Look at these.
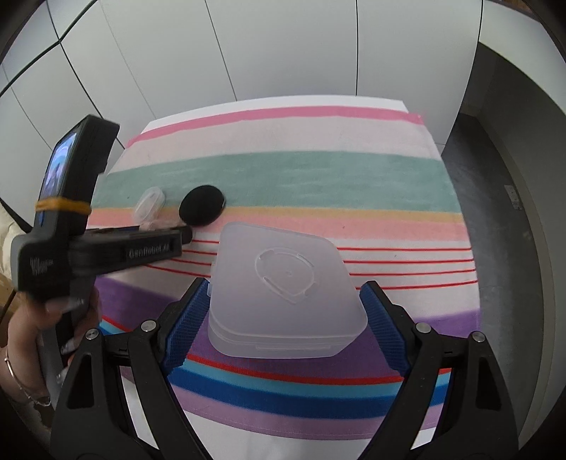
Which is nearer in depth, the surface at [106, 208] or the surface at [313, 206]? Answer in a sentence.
The nearer one is the surface at [313, 206].
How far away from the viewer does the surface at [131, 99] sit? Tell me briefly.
Roughly 74.2 cm.
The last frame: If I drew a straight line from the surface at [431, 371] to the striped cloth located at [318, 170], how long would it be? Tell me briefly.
Straight line: 22.6 cm.
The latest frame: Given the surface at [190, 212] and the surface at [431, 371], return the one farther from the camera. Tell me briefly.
Looks like the surface at [190, 212].
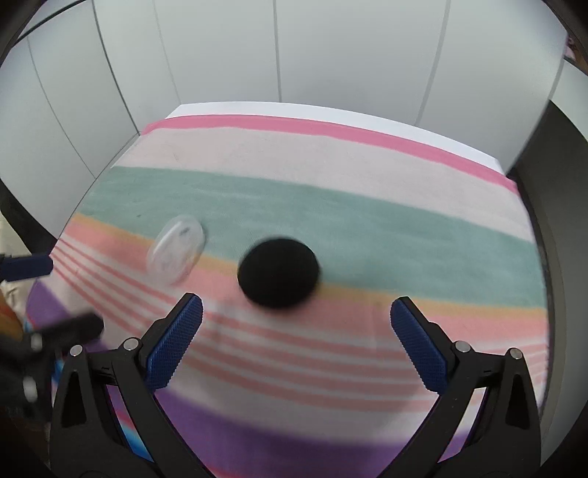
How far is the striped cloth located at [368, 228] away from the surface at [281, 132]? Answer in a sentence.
My estimate is 13.6 cm.
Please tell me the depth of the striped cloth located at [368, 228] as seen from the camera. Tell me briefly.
Somewhere near 15.8 cm.
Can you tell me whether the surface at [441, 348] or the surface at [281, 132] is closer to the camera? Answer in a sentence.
The surface at [441, 348] is nearer.
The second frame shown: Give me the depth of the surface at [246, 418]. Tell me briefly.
About 9.4 cm from the camera.
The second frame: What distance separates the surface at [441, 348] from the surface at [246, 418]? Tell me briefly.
Somewhere around 10.7 cm.
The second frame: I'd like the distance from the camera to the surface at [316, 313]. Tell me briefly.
12.8 cm or so.
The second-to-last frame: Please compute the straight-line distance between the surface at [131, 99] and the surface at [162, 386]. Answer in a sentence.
I get 119.6 cm.
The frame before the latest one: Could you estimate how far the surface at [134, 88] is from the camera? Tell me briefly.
Maybe 68.7 cm.
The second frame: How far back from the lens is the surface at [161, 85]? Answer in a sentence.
The camera is 68.3 cm from the surface at [161, 85].
